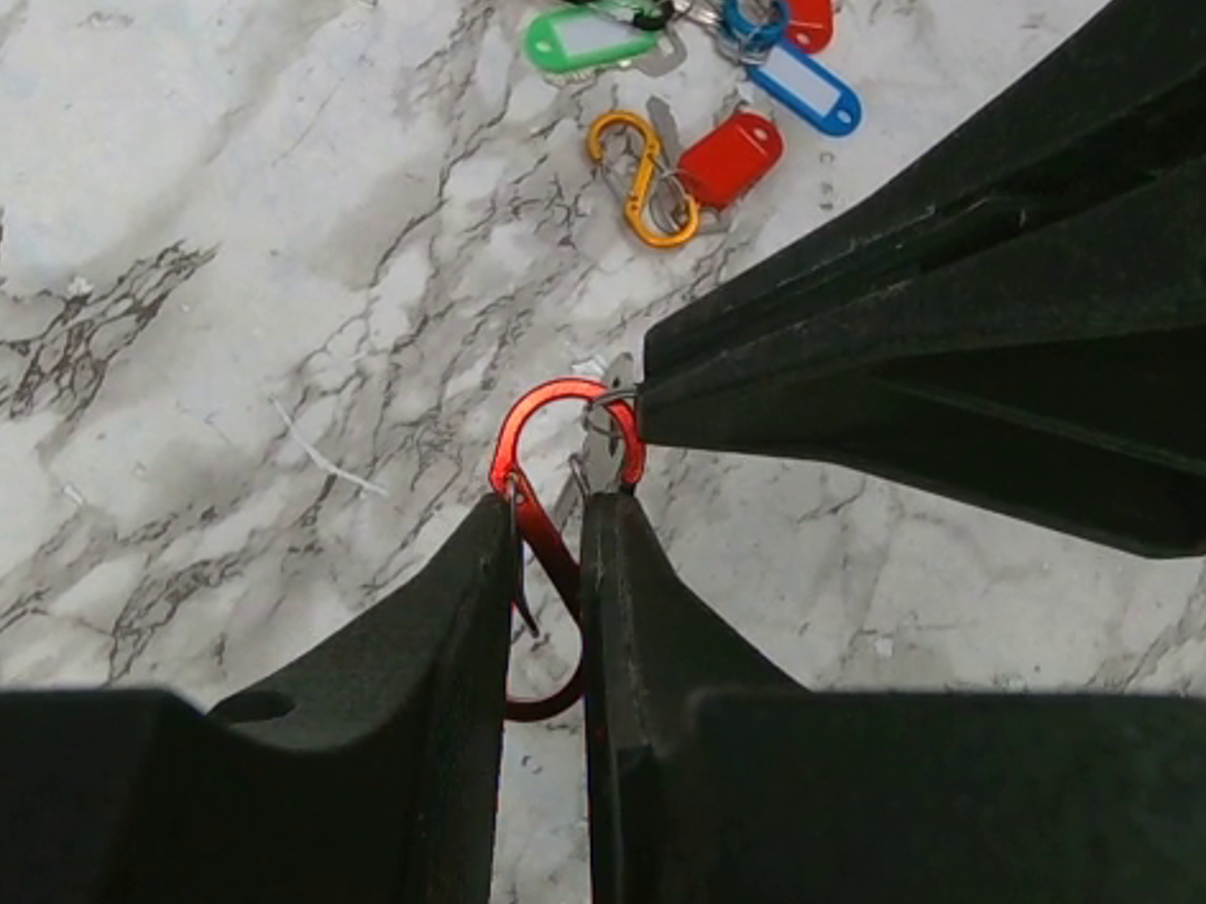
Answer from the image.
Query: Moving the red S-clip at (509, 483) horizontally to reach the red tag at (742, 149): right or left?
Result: right
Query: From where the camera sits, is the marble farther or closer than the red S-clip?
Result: farther
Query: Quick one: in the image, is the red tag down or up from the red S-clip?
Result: up
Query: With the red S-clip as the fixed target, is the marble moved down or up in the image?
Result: down
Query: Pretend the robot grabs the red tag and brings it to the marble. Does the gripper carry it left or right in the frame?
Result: left
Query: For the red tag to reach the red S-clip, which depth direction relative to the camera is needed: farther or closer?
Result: closer
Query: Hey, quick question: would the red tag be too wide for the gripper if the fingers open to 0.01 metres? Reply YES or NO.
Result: YES
